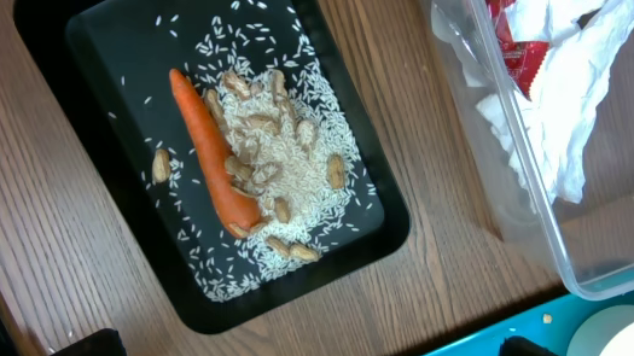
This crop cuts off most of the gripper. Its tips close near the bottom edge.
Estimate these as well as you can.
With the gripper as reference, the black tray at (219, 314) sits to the left.
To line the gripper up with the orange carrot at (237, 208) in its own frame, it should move 59 mm left and 58 mm down.
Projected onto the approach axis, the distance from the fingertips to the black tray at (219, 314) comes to 190 mm.
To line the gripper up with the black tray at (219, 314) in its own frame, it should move 80 mm left and 151 mm down.
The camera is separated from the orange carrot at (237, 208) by 304 mm.
